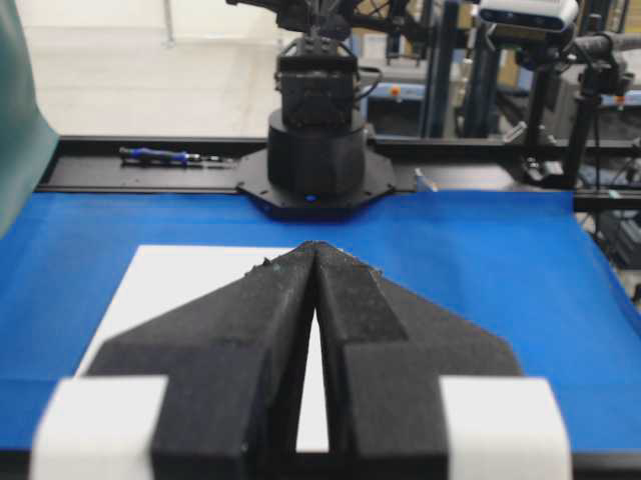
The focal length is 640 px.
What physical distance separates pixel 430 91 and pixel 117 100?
165.8cm

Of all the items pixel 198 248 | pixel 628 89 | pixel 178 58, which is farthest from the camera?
pixel 178 58

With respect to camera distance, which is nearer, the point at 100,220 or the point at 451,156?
the point at 100,220

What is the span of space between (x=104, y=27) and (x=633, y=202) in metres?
3.674

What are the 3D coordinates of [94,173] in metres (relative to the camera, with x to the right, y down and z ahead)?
(-0.292, -0.085, 0.866)

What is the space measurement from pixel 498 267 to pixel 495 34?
0.236m

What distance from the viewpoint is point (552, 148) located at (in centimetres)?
92.1

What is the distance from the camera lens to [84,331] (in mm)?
107

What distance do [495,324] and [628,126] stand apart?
3.183 metres

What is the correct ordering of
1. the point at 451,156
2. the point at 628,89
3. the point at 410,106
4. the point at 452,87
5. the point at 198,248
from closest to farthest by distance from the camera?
1. the point at 198,248
2. the point at 628,89
3. the point at 451,156
4. the point at 452,87
5. the point at 410,106

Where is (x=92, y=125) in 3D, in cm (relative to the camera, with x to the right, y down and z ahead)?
(-93.5, -47.9, 274.9)

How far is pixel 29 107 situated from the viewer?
0.852 meters

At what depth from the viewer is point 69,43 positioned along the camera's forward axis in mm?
3868

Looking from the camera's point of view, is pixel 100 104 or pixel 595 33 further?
pixel 100 104

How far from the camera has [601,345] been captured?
0.303ft

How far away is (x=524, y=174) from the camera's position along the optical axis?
0.879 m

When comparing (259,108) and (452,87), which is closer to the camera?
(452,87)

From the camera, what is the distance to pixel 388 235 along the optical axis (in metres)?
0.732

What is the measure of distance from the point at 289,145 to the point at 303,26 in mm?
141

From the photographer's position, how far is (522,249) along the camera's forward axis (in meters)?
0.710

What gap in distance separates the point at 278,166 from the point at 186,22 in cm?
323.4

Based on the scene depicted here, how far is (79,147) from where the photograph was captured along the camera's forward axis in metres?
0.938

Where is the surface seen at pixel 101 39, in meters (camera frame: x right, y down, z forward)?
(-1.292, -1.227, 3.958)
